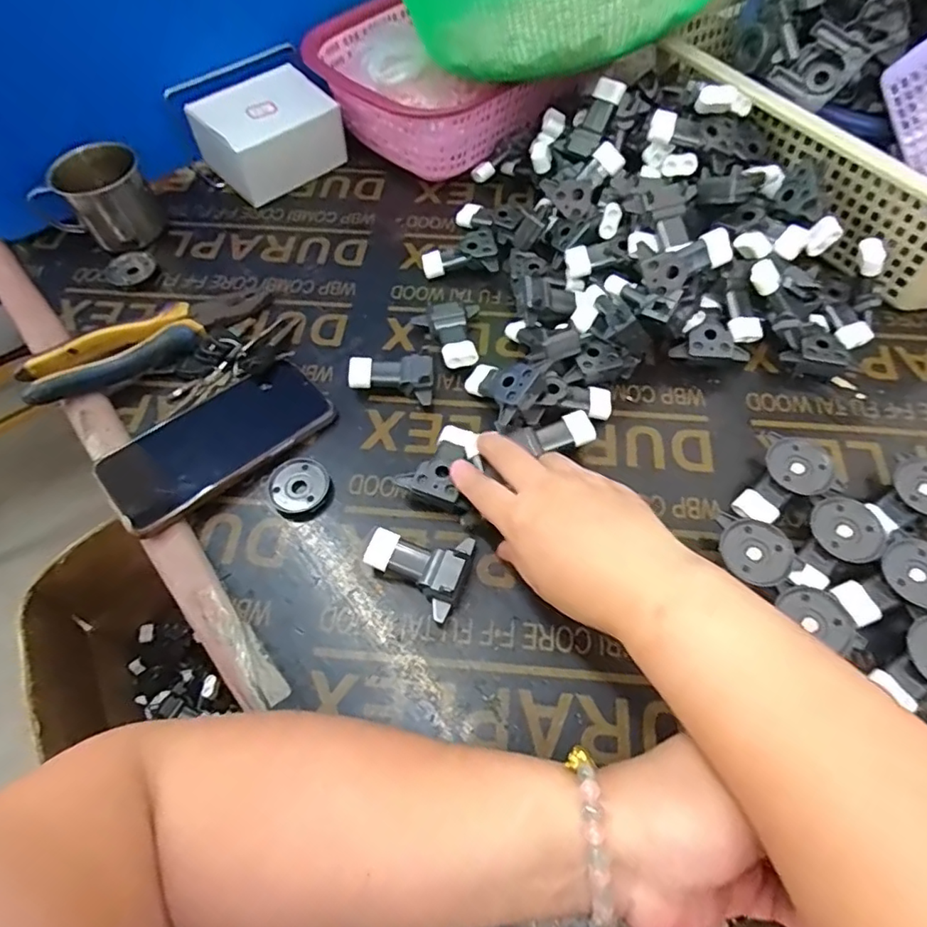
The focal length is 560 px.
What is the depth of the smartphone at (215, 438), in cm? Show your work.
Edges: (113, 508), (313, 383)
Actual size parallel to the image plane ≈ 17.5 cm
Size in the image = √((313 − 113)² + (508 − 383)²) = 236 px
Distance = focal length × actual size / size in the image = 560 × 17.5 / 236 = 41.5 cm
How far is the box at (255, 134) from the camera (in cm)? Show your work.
Edges: (203, 159), (338, 104)
Actual size parallel to the image plane ≈ 14.8 cm
Size in the image = √((338 − 203)² + (159 − 104)²) = 146 px
Distance = focal length × actual size / size in the image = 560 × 14.8 / 146 = 56.8 cm
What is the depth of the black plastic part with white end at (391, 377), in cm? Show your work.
Edges: (347, 372), (434, 383)
Actual size parallel to the image plane ≈ 7.0 cm
Size in the image = √((434 − 347)² + (383 − 372)²) = 88 px
Distance = focal length × actual size / size in the image = 560 × 7.0 / 88 = 44.5 cm
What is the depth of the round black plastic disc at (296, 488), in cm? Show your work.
Edges: (267, 488), (332, 488)
Actual size parallel to the image plane ≈ 4.7 cm
Size in the image = 332 − 267 = 65 px
Distance = focal length × actual size / size in the image = 560 × 4.7 / 65 = 40.5 cm
